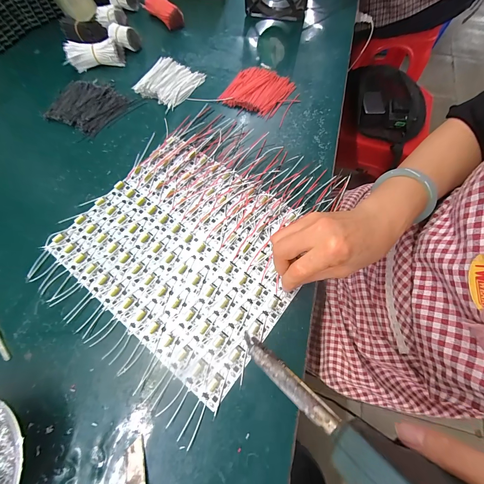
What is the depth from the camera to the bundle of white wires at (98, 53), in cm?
43.2
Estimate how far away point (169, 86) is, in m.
0.41
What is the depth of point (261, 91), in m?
0.40
